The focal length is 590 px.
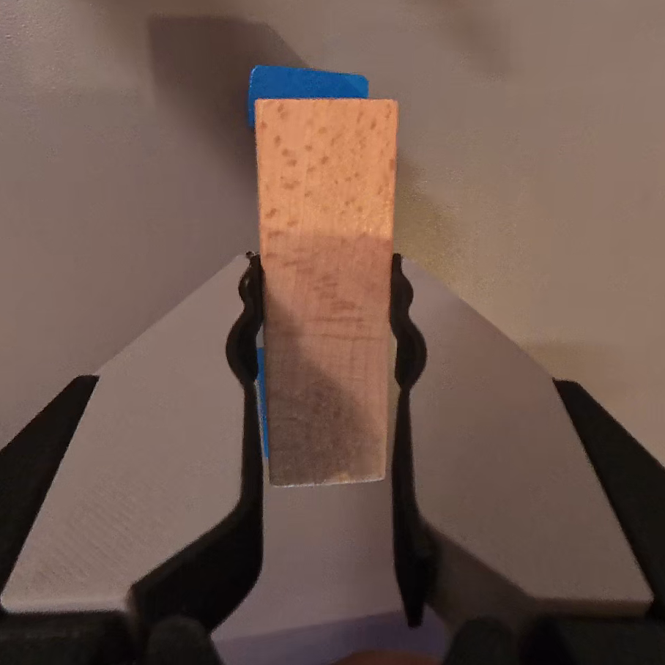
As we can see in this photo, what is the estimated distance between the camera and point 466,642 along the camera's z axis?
0.196 ft

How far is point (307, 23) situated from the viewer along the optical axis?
0.19m

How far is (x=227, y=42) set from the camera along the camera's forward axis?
192 millimetres

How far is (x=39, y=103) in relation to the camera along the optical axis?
190 mm

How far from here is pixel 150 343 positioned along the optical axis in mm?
101

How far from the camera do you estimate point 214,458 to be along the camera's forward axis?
0.08 metres

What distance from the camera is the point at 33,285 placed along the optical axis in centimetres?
20.8

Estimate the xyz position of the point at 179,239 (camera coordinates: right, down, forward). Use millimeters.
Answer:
(-56, -34, 211)

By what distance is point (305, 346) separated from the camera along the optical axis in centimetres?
13.6

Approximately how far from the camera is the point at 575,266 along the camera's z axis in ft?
0.78
